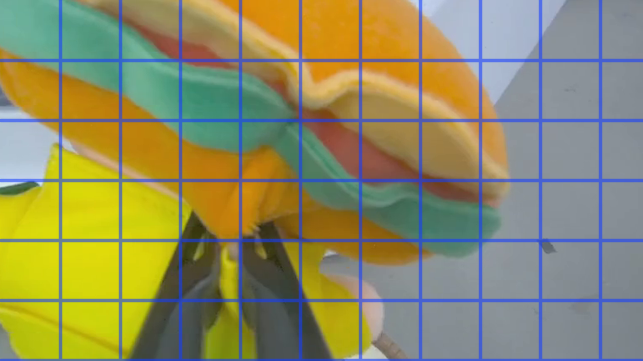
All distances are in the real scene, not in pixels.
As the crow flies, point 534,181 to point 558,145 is 9.8 centimeters.
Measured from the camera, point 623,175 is 69.9 centimeters away.
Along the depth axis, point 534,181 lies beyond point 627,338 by 13.0 centimeters.
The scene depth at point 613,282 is 57.7 centimeters.
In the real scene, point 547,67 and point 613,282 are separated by 42.0 centimeters, point to point.
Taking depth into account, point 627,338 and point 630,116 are 42.4 centimeters apart.
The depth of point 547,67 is 82.8 centimeters.
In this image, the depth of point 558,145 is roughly 71.4 centimeters.
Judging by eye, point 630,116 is 78.7 centimeters from the camera.
